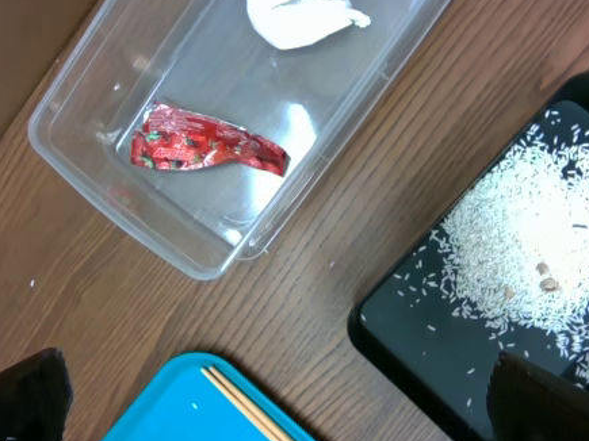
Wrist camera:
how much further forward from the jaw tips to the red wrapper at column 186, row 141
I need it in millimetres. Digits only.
295
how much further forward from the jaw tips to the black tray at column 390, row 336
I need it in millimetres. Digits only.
221
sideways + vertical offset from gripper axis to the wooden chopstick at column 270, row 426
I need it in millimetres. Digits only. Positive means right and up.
-7, -256
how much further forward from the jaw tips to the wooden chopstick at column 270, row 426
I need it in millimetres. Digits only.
197
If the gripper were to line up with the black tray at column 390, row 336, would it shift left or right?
right
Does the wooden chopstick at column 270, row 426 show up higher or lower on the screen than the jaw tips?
lower
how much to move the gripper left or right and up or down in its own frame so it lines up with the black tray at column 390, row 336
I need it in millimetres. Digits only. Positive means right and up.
94, -176
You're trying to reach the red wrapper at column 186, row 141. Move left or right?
left
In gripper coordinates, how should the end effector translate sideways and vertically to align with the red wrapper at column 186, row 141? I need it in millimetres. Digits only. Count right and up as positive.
-79, -29
